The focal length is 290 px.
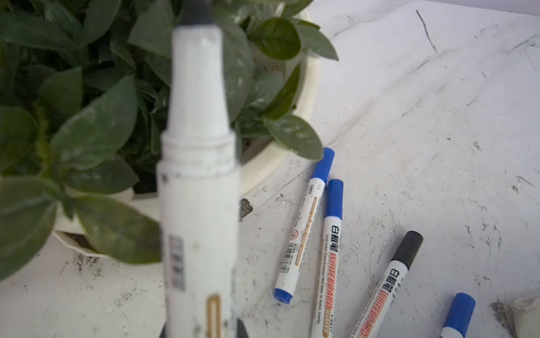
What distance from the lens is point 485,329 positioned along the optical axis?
0.300m

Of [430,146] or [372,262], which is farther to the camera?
[430,146]

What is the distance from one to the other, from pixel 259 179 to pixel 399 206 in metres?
0.248

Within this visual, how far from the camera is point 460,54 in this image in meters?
0.461

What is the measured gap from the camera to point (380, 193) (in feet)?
1.029

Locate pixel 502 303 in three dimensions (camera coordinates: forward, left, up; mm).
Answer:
(319, -201, -112)

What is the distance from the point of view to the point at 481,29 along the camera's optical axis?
1.657 ft

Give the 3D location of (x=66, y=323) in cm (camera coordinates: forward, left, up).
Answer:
(16.9, 13.3, -9.5)

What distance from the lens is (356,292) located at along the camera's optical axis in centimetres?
26.4

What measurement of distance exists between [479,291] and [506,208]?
0.340ft

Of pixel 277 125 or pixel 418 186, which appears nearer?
pixel 277 125

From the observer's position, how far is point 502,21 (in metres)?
0.536

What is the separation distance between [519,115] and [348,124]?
25.4 cm

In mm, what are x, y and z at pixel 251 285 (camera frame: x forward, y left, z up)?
(229, 17, -84)

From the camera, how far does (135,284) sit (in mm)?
195

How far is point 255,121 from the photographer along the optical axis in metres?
0.100

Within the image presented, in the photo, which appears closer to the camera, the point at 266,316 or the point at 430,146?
the point at 266,316

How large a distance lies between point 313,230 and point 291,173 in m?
0.051

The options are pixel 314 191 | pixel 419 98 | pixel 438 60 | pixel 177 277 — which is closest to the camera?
pixel 177 277

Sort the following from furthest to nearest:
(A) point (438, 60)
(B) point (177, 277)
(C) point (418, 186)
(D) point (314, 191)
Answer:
(A) point (438, 60)
(C) point (418, 186)
(D) point (314, 191)
(B) point (177, 277)

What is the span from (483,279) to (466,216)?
5.6 centimetres

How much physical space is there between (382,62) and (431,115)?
0.261 ft

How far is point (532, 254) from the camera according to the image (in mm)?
358
